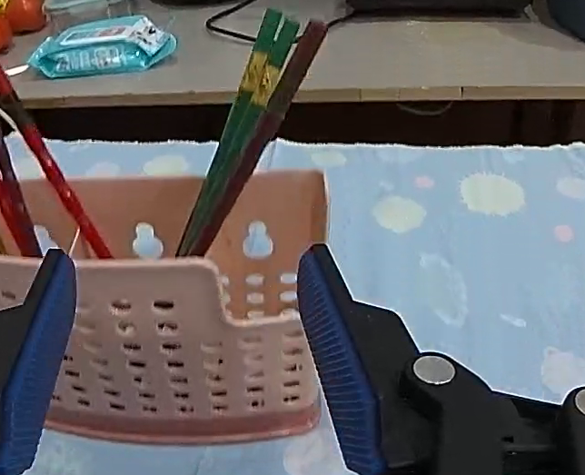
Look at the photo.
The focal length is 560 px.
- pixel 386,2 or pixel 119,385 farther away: pixel 386,2
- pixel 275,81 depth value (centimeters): 22.9
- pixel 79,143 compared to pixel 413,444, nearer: pixel 413,444
